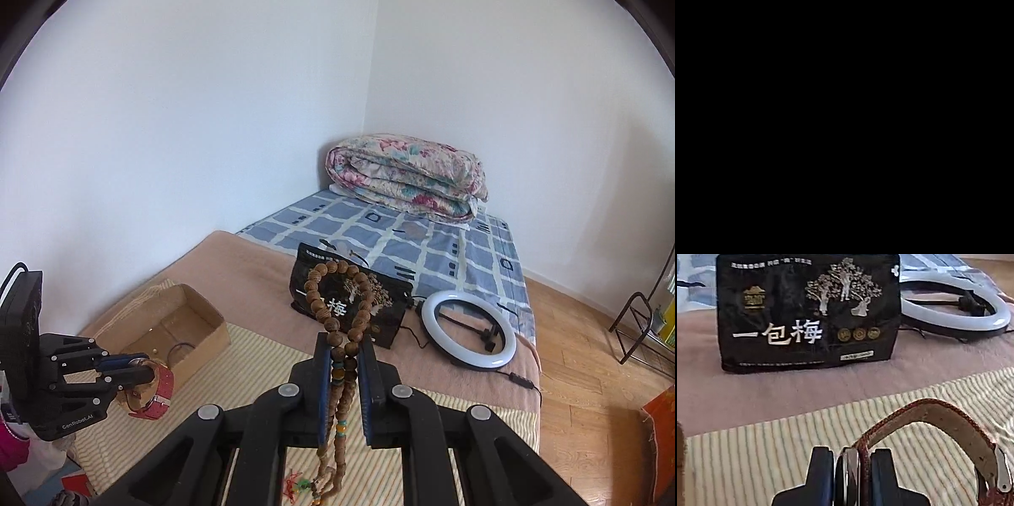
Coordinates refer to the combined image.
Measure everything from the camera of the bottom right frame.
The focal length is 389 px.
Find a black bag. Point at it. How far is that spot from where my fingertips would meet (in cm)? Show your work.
Where the fingertips would meet: pixel (847, 462), depth ≈ 13.1 cm
Black bag: pixel (808, 314), depth ≈ 47.9 cm
Ahead = object depth − fingertip depth = 47.9 − 13.1 = 34.8 cm
Right of the fingertips ≈ -4.9 cm
Down from the fingertips ≈ -9.4 cm
Distance = √(ahead² + right² + down²) = √(34.8² + (-4.9)² + (-9.4)²) = 36.4 cm
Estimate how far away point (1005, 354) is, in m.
0.59
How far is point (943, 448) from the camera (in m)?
0.41
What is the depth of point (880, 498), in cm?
9.5
